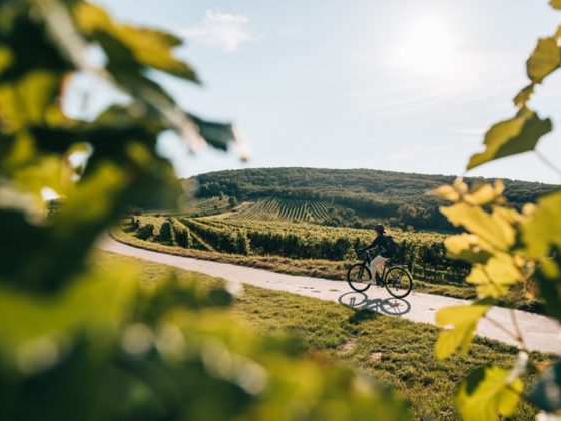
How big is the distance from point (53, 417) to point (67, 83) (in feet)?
1.25

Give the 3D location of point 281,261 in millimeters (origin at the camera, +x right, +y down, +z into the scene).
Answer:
(26, 2109, 17548)

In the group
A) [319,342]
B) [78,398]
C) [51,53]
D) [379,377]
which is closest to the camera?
[78,398]

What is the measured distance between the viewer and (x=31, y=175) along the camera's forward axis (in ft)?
1.49

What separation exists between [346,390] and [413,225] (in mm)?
63001

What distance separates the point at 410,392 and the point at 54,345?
625cm

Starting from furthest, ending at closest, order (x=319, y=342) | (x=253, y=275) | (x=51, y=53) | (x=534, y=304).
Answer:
(x=253, y=275)
(x=534, y=304)
(x=319, y=342)
(x=51, y=53)

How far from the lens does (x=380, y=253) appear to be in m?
11.7

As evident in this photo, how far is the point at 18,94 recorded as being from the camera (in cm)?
41

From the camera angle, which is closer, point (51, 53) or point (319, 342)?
point (51, 53)

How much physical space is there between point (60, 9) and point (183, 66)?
0.16m

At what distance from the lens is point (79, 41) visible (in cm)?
35

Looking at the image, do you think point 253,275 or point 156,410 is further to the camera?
point 253,275

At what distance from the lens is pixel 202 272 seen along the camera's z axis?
16.2m

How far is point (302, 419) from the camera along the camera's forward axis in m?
0.31

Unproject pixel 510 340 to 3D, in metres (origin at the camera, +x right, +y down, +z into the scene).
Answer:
(4.48, 2.53, 8.15)

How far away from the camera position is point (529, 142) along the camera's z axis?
33.6 inches

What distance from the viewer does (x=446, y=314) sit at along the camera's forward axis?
3.13 feet

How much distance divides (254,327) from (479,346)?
415 centimetres

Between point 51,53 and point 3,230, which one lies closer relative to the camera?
point 3,230

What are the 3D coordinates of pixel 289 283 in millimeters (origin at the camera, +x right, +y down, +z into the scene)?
(286, 2407, 13950)

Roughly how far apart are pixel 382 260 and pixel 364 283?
1.62 meters

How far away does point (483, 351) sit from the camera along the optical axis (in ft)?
23.4
